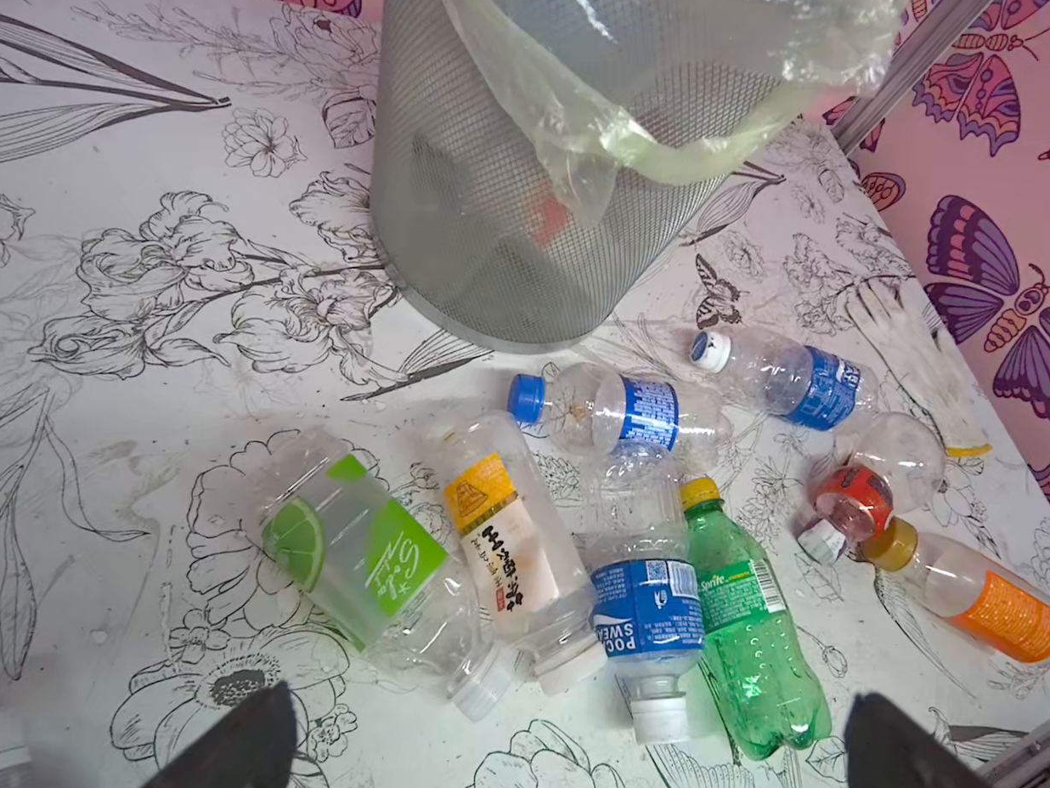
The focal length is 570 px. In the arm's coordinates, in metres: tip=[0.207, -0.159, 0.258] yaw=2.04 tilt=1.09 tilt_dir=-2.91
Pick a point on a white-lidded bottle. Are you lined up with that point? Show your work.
White-lidded bottle: pixel (523, 557)
Where the gripper would land, going straight down: (375, 769)
Error right in the image: about 0.056 m
Error up in the image: about 0.094 m
Image right, in the arm's axes = (cos(yaw), sin(yaw)) = (cos(2.04), sin(2.04)) = (-0.452, 0.892)
Image up, in the arm's axes = (-sin(yaw), cos(yaw)) = (-0.892, -0.452)
Move = error right * image right + error up * image up = 0.056 * (-0.452, 0.892) + 0.094 * (-0.892, -0.452) = (-0.109, 0.007) m
Target = tip + move = (0.207, -0.159) + (-0.109, 0.007) = (0.098, -0.152) m
Distance to move = sqrt((-0.109)^2 + 0.007^2) = 0.109 m
Lined up (within 0.02 m)? 0.109 >= 0.02, so no
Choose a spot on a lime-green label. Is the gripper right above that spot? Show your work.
Lime-green label: pixel (404, 553)
Where the gripper would land, going straight down: (375, 769)
Error right in the image: about -0.008 m, ignoring height (the point only appears right of the landing spot because of the viewpoint)
Error up in the image: about 0.085 m
Image right, in the arm's axes = (cos(yaw), sin(yaw)) = (cos(2.04), sin(2.04)) = (-0.452, 0.892)
Image up, in the arm's axes = (-sin(yaw), cos(yaw)) = (-0.892, -0.452)
Move = error right * image right + error up * image up = -0.008 * (-0.452, 0.892) + 0.085 * (-0.892, -0.452) = (-0.072, -0.046) m
Target = tip + move = (0.207, -0.159) + (-0.072, -0.046) = (0.135, -0.205) m
Distance to move = sqrt((-0.072)^2 + (-0.046)^2) = 0.085 m
Lined up (within 0.02 m)? 0.085 >= 0.02, so no
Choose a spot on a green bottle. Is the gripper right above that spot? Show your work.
Green bottle: pixel (761, 677)
Where the gripper would land, going straight down: (375, 769)
Error right in the image: about 0.206 m
Error up in the image: about 0.042 m
Image right, in the arm's axes = (cos(yaw), sin(yaw)) = (cos(2.04), sin(2.04)) = (-0.452, 0.892)
Image up, in the arm's axes = (-sin(yaw), cos(yaw)) = (-0.892, -0.452)
Move = error right * image right + error up * image up = 0.206 * (-0.452, 0.892) + 0.042 * (-0.892, -0.452) = (-0.131, 0.165) m
Target = tip + move = (0.207, -0.159) + (-0.131, 0.165) = (0.076, 0.006) m
Distance to move = sqrt((-0.131)^2 + 0.165^2) = 0.211 m
Lined up (within 0.02 m)? 0.211 >= 0.02, so no
